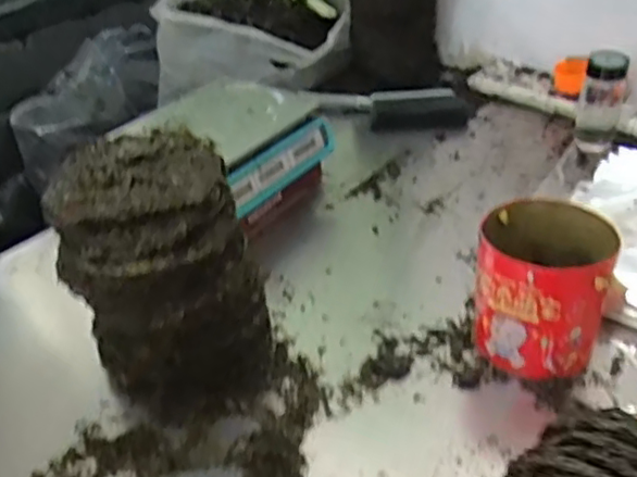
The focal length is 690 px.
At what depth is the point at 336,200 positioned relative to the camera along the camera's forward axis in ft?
4.18

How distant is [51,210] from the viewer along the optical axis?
2.551 ft

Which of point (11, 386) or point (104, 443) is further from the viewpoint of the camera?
point (11, 386)

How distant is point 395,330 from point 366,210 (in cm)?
29.4

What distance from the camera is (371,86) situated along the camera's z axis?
64.53 inches

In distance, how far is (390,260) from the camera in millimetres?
1127

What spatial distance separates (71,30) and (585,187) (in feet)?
4.88

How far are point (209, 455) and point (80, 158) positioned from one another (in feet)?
1.29

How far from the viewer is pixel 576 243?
94.3cm

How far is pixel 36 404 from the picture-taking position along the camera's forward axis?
1154mm

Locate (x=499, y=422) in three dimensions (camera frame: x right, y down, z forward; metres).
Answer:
(0.231, 0.234, 0.880)

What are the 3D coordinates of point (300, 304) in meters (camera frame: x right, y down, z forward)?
(-0.027, 0.102, 1.067)

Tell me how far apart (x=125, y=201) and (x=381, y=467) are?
0.43m

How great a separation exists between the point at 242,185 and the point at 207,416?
385 millimetres

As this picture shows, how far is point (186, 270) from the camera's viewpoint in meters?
0.76

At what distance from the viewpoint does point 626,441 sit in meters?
0.57

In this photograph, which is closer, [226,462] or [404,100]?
[226,462]

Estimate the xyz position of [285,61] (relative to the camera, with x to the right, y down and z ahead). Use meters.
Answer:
(-0.073, -0.389, 1.522)

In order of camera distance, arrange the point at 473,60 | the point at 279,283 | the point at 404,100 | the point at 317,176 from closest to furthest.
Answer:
the point at 279,283
the point at 317,176
the point at 404,100
the point at 473,60

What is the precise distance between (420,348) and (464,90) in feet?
2.65

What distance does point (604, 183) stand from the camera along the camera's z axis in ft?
3.77

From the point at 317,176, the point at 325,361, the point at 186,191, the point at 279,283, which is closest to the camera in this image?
the point at 186,191

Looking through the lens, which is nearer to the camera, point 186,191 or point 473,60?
point 186,191
